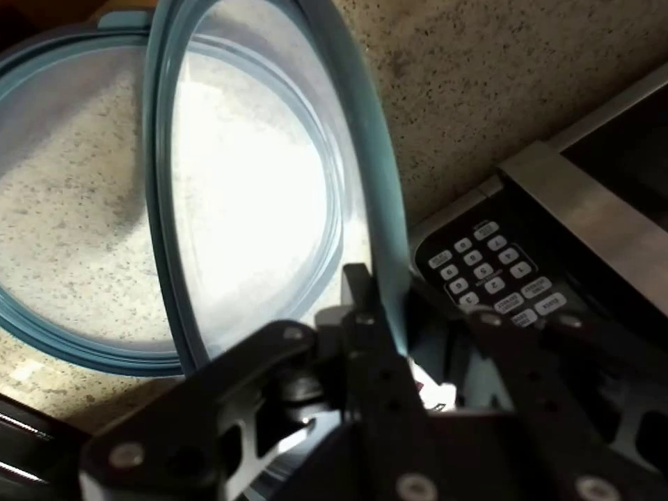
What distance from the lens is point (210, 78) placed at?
1.086 feet

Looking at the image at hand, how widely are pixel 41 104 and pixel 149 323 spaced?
205 mm

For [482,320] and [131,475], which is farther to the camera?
[482,320]

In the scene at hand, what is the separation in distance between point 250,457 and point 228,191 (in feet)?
0.957

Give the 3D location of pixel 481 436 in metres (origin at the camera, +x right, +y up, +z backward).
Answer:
(0.026, -0.033, -0.094)

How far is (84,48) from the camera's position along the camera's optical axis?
0.983 ft

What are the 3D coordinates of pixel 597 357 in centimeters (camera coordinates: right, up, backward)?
(5.7, -2.3, -11.7)

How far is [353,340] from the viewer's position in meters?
0.119

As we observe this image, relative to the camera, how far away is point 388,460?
0.075m

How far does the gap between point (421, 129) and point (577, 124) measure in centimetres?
11.9

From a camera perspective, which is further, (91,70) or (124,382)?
(124,382)

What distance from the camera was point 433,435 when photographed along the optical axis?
0.085 m

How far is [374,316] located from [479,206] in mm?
286

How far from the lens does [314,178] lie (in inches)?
15.03

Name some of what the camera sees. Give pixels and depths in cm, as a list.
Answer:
- held lid [376, 159]: 14.2 cm

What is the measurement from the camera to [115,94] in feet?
1.056

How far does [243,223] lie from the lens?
1.290 feet

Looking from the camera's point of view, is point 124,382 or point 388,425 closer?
point 388,425
